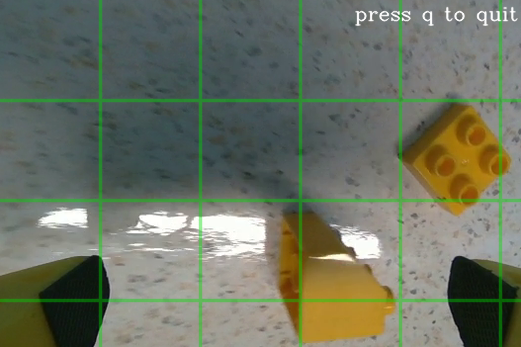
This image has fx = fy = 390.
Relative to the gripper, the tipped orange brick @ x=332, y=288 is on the right.
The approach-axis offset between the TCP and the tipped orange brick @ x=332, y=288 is 1.7 cm.
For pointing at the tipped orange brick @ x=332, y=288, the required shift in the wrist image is down.
